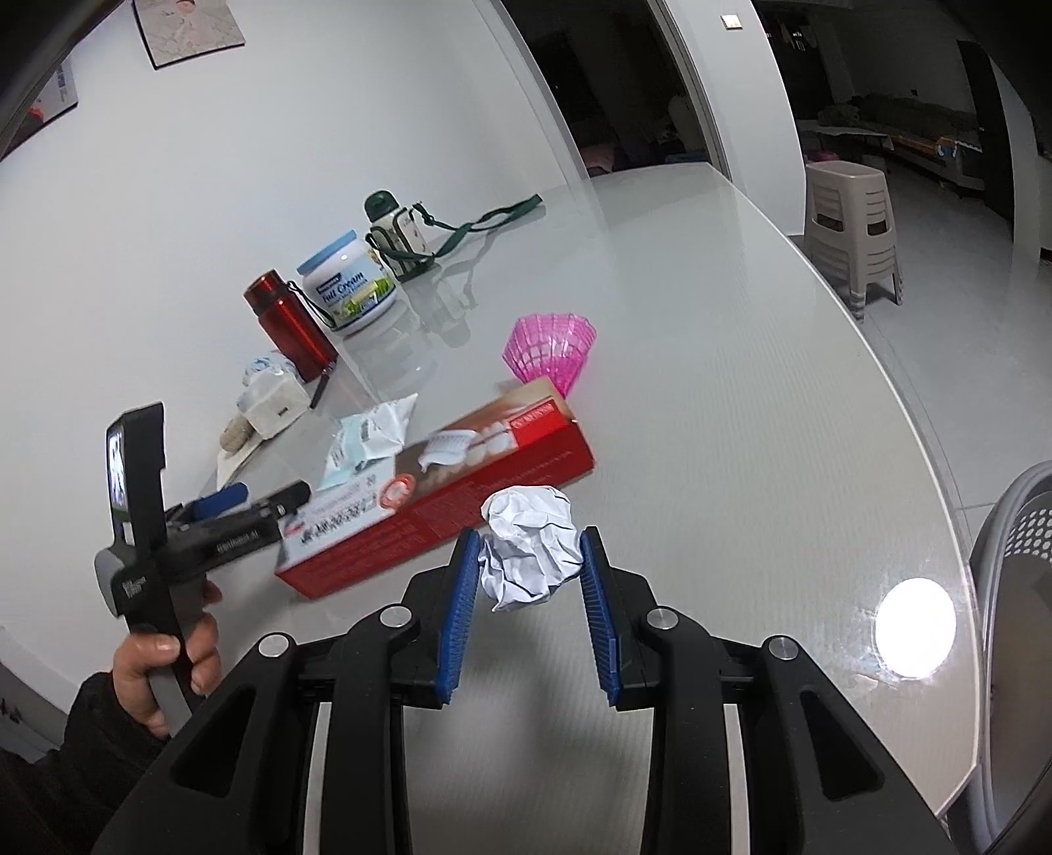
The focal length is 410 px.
Which is at a greater distance from the camera, the red bottle at (279, 310) or the red toothpaste box at (403, 506)? Reply in plain English.
The red bottle is more distant.
Give your best guess for how wide the red toothpaste box at (403, 506) is. Reply in plain English.
Looks like 5.9 centimetres.
I'm wondering how far the red bottle at (279, 310) is from the red toothpaste box at (403, 506). Reply in plain English.
48.7 centimetres or so.
